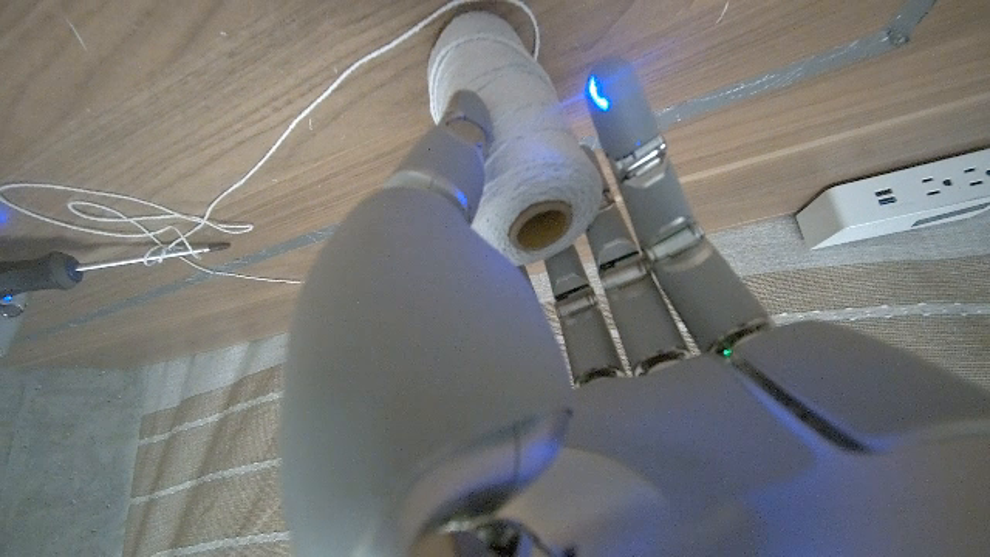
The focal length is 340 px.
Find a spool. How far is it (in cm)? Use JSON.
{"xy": [518, 147], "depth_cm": 11.5}
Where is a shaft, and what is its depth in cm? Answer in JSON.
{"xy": [115, 263], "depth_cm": 32.8}
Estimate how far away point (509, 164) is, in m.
0.114
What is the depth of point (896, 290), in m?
0.358
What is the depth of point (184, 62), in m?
0.160
